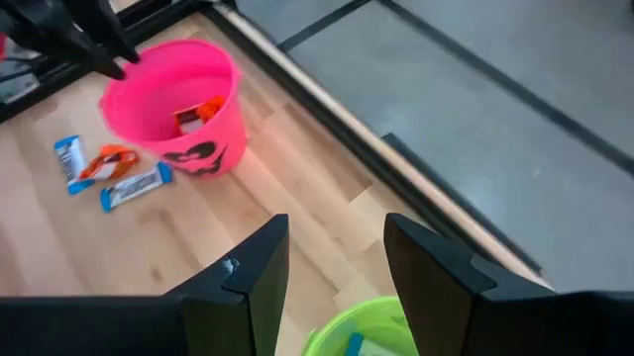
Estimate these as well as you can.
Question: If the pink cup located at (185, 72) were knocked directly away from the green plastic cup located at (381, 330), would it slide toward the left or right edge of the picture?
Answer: Left

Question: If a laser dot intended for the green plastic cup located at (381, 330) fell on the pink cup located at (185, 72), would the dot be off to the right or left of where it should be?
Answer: Left

